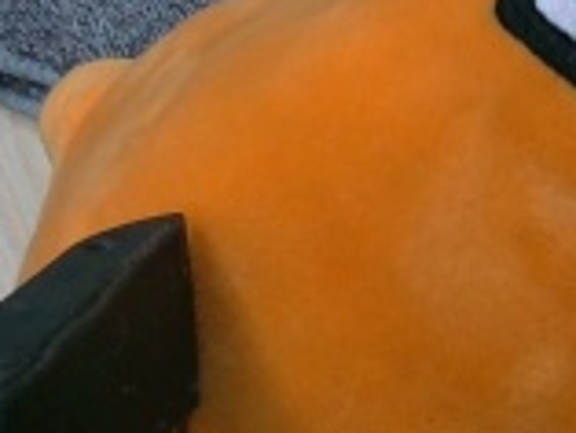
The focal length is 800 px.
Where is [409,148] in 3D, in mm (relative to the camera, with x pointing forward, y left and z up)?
(86, -13, 7)

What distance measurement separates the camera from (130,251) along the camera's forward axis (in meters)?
0.082

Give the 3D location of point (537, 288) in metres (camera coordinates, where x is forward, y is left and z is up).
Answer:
(0.080, -0.026, -0.008)

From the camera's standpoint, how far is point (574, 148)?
3.19 inches

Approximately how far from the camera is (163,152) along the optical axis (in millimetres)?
100

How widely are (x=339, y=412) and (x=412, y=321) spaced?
12mm

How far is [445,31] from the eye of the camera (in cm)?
8.8

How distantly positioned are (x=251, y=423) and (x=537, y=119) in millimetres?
46

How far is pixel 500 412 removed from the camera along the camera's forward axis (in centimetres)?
8.1

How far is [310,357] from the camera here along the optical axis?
8.7 cm

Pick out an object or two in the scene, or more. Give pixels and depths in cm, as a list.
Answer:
- toy [504,291]: 8.1 cm

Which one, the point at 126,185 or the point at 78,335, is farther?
the point at 126,185

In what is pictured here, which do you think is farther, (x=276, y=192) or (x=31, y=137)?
(x=31, y=137)

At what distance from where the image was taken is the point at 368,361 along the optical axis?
0.085 metres

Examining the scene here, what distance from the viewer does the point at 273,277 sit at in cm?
9.0

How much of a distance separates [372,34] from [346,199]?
0.063 feet

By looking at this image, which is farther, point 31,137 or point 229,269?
point 31,137

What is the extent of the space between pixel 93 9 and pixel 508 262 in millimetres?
188
